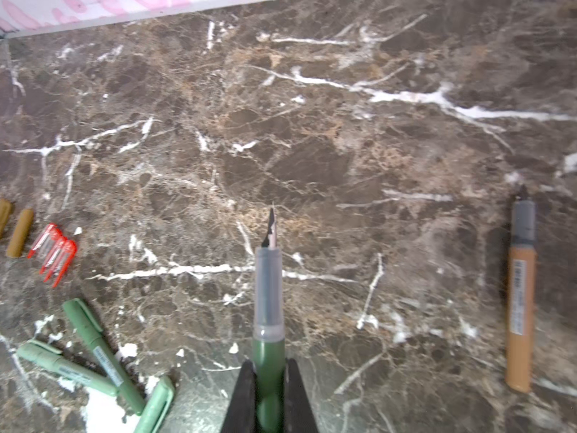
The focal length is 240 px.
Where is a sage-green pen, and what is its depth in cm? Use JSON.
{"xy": [81, 318], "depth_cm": 24.8}
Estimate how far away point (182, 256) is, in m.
0.240
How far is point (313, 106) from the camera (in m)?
0.234
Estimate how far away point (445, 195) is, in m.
0.185
